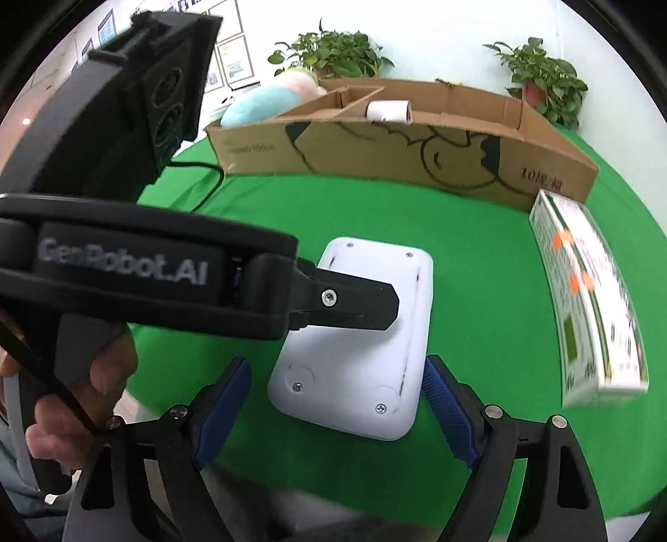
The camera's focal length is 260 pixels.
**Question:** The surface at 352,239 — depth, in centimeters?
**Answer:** ~14.4 cm

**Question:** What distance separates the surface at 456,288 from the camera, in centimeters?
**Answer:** ~15.4 cm

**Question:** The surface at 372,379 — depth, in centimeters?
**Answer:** ~9.8 cm

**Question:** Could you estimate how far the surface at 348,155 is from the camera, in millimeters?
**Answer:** ~224 mm

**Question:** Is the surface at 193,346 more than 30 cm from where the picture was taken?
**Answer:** No

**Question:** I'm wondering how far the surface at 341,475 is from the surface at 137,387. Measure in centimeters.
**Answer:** ~15.1 cm

